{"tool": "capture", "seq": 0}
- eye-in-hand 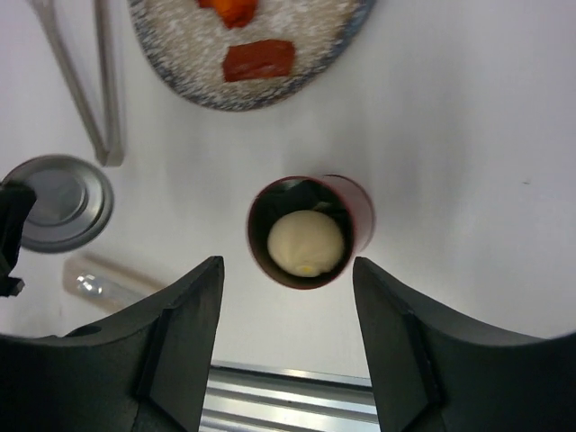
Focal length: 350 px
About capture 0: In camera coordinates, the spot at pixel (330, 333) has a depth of 36.2 centimeters.
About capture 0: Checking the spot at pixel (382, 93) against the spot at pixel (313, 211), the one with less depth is the spot at pixel (313, 211).
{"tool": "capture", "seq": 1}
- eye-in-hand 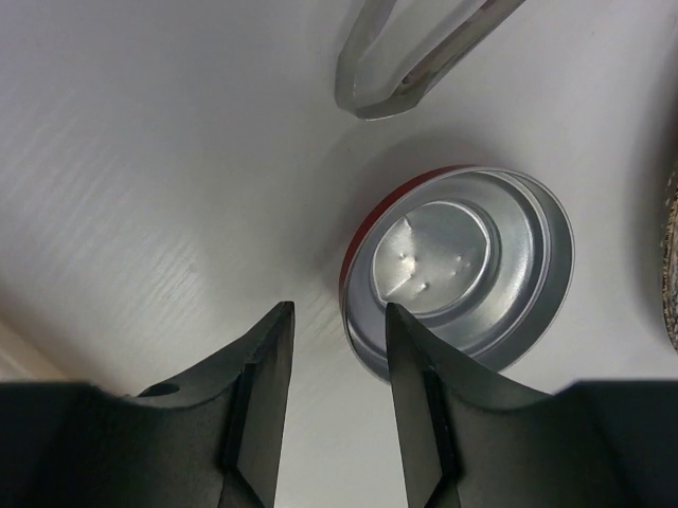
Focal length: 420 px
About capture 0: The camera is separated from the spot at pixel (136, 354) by 6.8 centimeters.
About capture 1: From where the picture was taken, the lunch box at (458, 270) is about 17.4 centimeters away.
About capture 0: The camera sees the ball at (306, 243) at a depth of 25.9 centimeters.
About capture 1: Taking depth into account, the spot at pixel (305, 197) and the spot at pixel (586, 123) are 11.4 centimeters apart.
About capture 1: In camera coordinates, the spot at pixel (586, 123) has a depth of 16.0 centimeters.
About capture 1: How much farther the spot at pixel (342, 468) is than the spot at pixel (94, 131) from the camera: 8.2 centimeters.
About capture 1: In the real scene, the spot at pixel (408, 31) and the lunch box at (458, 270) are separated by 9.2 centimeters, point to point.
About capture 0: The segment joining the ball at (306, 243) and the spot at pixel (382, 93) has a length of 16.0 centimeters.
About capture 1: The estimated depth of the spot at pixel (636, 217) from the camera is 18.5 centimeters.
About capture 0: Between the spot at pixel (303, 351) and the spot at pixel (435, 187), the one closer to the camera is the spot at pixel (435, 187).
